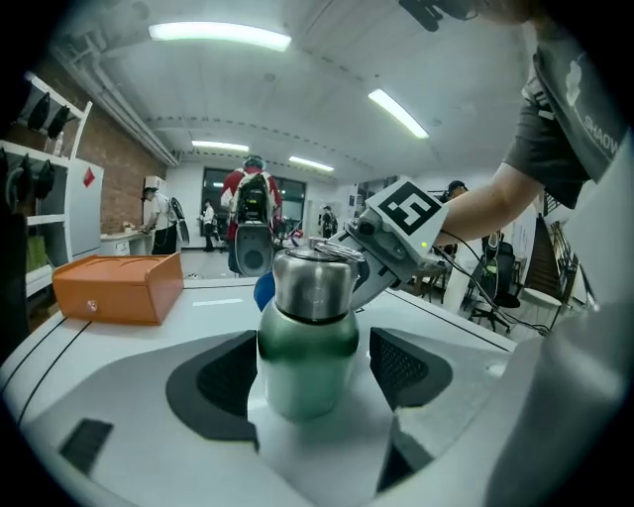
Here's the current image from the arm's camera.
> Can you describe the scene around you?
I'm in a bright, busy indoor workspace with a brick wall on the left and long ceiling lights overhead. Close to me are several things on a white surface, and a person's arm reaches in from the right, near another gripper-like device. More people are standing around further back in the room.
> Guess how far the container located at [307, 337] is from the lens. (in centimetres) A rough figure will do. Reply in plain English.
The estimated depth of the container located at [307, 337] from the camera is 7 cm.
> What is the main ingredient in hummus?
Chickpeas
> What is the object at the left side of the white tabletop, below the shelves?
It's an orange box with a small round knob on its front.
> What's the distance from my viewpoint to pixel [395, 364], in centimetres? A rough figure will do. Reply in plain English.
Pixel [395, 364] sits 6 cm from the camera.
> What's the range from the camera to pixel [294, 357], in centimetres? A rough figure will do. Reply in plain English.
The distance from the camera to pixel [294, 357] is 7 cm.
